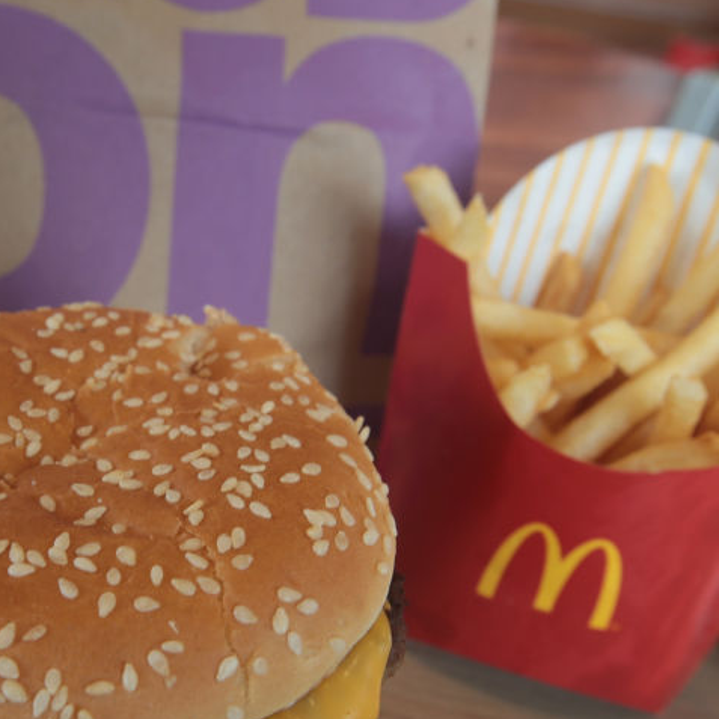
Estimate depth: the hamburger. I need it in m. Tell me briefly.
=> I'd estimate 0.158 m.
Determine whether the fry at (679, 359) is positioned at a distance of less than 0.38 m from the camera. (yes/no)
=> Yes
Check whether the red fry carton lies at a greater depth than the surface at (231, 53). (yes/no)
=> No
Check whether the distance from the camera to the surface at (439, 559) is below 0.3 m. (yes/no)
=> Yes
Is the surface at (15, 269) out past 0.6 m from the camera? (yes/no)
=> No
